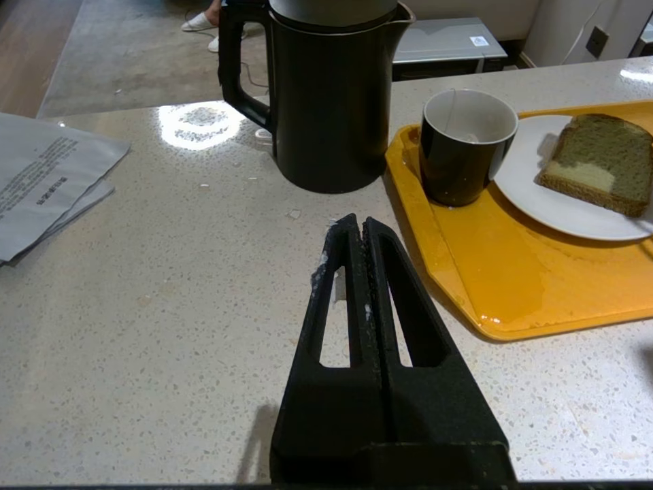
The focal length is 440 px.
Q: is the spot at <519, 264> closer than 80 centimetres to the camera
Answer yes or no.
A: yes
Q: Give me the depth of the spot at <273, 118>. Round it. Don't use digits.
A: forty-eight centimetres
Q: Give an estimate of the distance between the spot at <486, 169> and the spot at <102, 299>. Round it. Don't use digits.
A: thirty-nine centimetres
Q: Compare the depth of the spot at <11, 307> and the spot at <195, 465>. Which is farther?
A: the spot at <11, 307>
